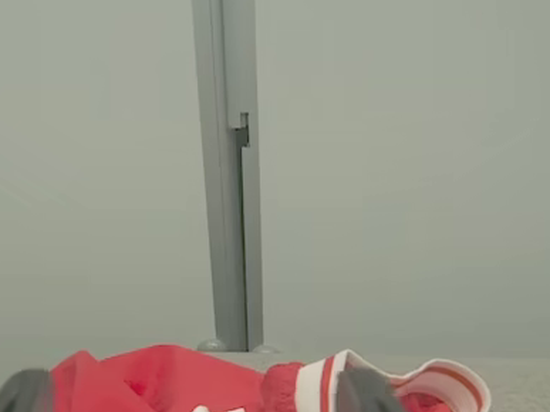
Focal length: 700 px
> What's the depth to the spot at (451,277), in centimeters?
76.4 centimeters
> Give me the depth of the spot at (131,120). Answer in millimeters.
776 millimeters
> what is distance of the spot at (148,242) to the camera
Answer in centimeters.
80.5 centimeters
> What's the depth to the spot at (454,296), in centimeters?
76.7 centimeters
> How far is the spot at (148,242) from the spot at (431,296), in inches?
12.6 inches
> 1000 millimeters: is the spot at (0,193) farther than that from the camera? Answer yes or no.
no
